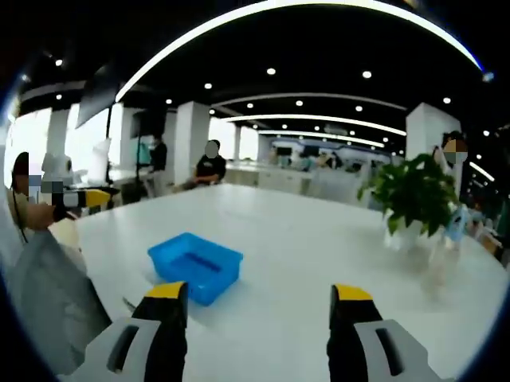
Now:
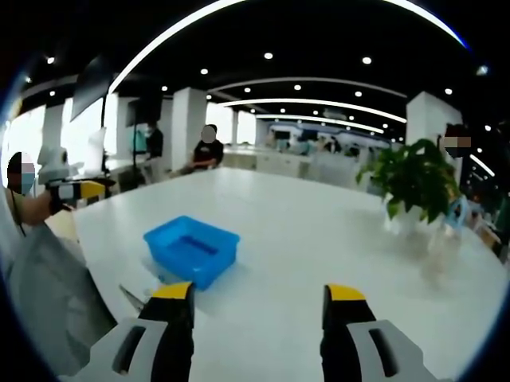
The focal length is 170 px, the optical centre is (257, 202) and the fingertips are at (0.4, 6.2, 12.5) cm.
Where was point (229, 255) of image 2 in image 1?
[232, 272]
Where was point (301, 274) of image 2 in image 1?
[303, 289]
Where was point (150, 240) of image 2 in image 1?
[154, 256]
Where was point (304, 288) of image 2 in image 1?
[306, 303]
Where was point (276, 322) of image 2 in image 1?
[277, 337]
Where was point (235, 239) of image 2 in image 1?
[238, 257]
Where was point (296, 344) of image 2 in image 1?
[297, 357]
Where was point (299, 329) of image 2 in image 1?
[301, 342]
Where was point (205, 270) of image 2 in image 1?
[208, 288]
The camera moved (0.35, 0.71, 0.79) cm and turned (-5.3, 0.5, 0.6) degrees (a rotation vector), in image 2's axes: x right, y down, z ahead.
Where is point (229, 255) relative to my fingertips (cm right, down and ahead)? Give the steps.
In image 1: (232, 272)
Lens distortion: small
With the camera's turn undone = (232, 272) rotated by (5.3, -0.5, -0.6) degrees = (232, 255)
Shift in x = 232 - 229 = 3 px, too small to triangulate
Depth: about 29.3 cm
Right of the camera: about -5.1 cm
Down from the camera: about 9.4 cm
Offset = (right, down, depth) - fingertips = (-5.1, 9.4, 29.3) - (0.4, 6.2, 12.5) = (-5.5, 3.2, 16.8) cm
Between the fingers? no
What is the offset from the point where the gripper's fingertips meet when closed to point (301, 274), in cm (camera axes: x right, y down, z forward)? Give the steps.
In image 1: (303, 289)
Lens distortion: too large to triangulate
Depth: about 29.7 cm
Right of the camera: about 8.5 cm
Down from the camera: about 13.7 cm
Offset = (right, down, depth) - fingertips = (8.5, 13.7, 29.7) - (0.4, 6.2, 12.5) = (8.1, 7.5, 17.2) cm
Between the fingers? no
